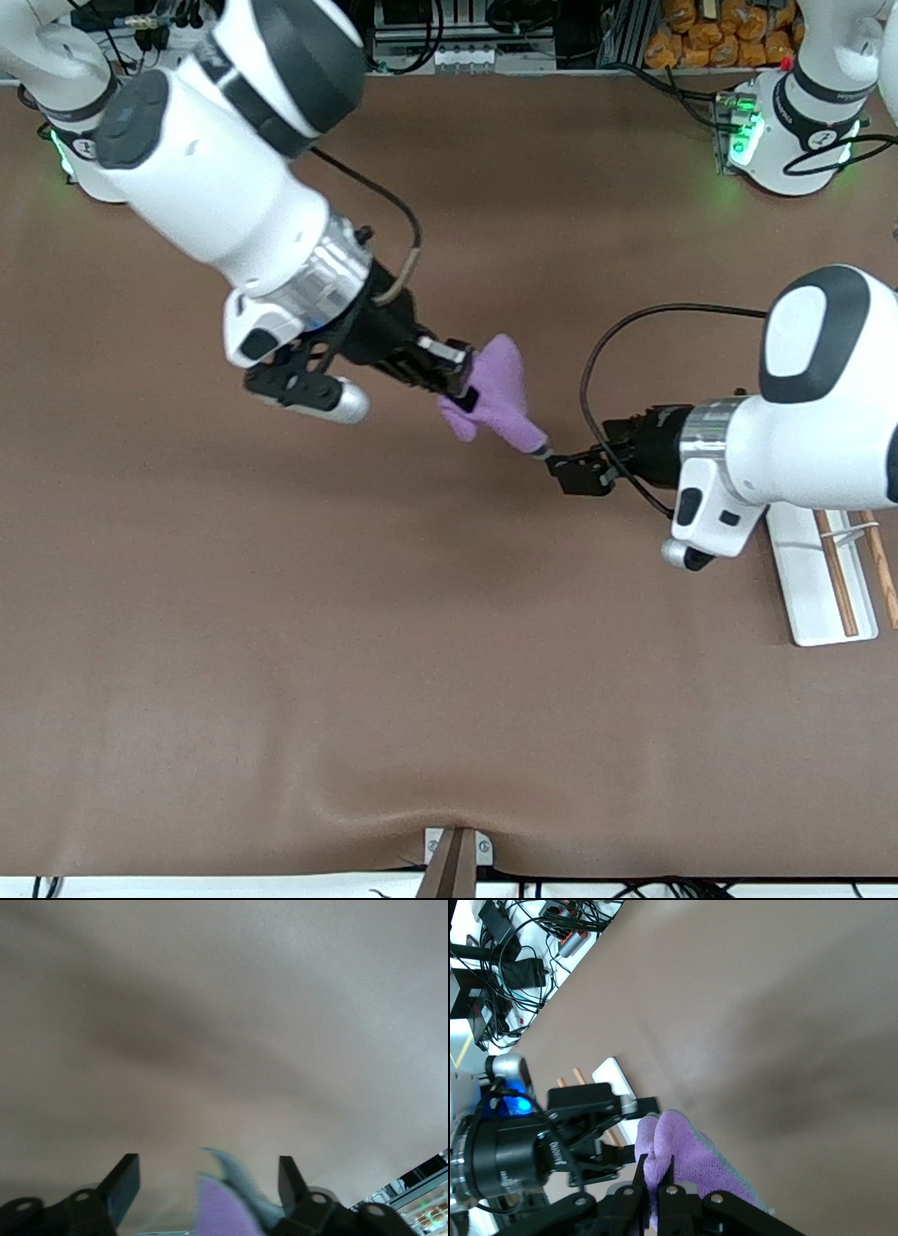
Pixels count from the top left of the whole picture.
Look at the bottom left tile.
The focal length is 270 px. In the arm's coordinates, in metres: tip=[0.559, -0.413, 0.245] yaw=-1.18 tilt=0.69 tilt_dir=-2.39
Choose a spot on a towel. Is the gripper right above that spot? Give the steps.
Towel: at (228, 1204)
Spot straight below the gripper: (161, 997)
Gap right in the picture ≈ 0.014 m
Gap up in the picture ≈ -0.071 m
Picture right, in the arm's axes = (cos(yaw), sin(yaw)) = (cos(-1.18), sin(-1.18)) = (0.381, -0.925)
Picture up, in the arm's axes = (-sin(yaw), cos(yaw)) = (0.925, 0.381)
Move = gap right × picture right + gap up × picture up = 0.014 × (0.381, -0.925) + (-0.071) × (0.925, 0.381) = (-0.060, -0.040) m
New position = tip + move = (0.559, -0.413) + (-0.060, -0.040) = (0.499, -0.453) m
Length of the move = √((-0.060)² + (-0.040)²) = 0.072 m
Lined up (within 0.02 m)? 0.072 ≥ 0.02, so no
